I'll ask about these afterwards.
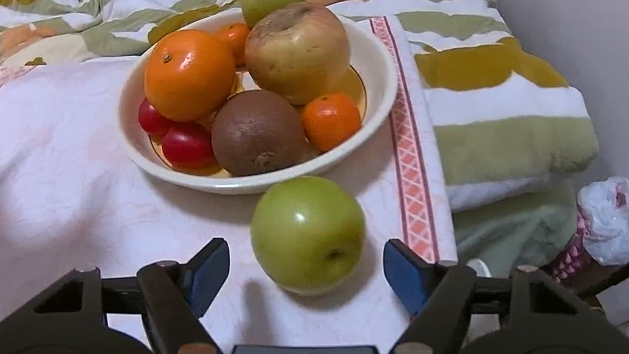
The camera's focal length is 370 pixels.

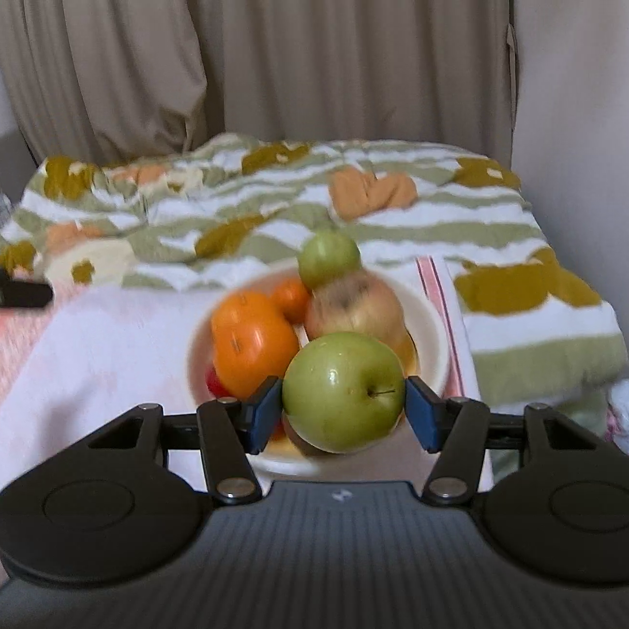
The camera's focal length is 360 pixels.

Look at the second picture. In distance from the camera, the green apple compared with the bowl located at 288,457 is closer.
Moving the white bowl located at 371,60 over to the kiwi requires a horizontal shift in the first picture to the left.
